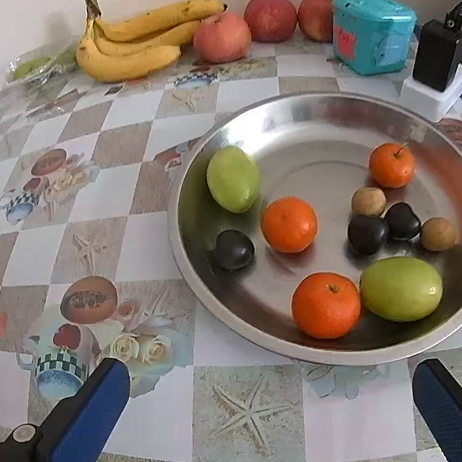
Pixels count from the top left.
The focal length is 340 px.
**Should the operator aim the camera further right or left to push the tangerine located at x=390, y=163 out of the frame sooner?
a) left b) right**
a

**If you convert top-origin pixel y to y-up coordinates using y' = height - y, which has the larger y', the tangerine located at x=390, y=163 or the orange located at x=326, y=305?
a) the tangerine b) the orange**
a

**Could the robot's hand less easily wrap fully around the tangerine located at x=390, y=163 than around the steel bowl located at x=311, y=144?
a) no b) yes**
a

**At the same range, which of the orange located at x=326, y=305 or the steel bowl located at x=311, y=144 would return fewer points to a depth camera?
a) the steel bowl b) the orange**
b

